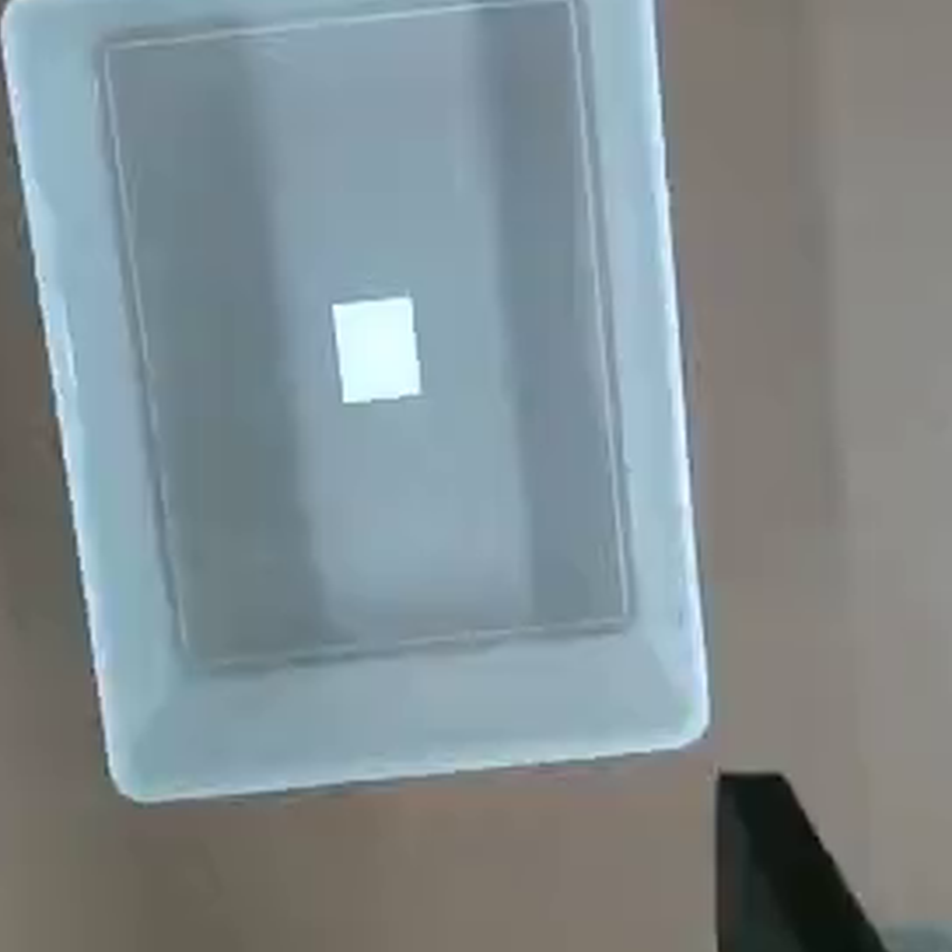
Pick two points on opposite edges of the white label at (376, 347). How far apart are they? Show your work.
True size ≈ 4.5 cm
Opposite edges: (371, 303), (382, 400)
Apparent size = √((382 - 371)² + (400 - 303)²) = 98 px
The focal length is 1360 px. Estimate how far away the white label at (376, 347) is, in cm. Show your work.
Depth = focal length × true size / apparent size = 1360 × 4.5 / 98 = 62.4 cm
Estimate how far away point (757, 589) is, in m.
0.63
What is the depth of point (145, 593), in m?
0.60
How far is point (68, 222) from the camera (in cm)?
53.6
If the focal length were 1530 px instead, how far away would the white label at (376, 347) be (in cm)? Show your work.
Depth = focal length × true size / apparent size = 1530 × 4.5 / 98 = 70.3 cm
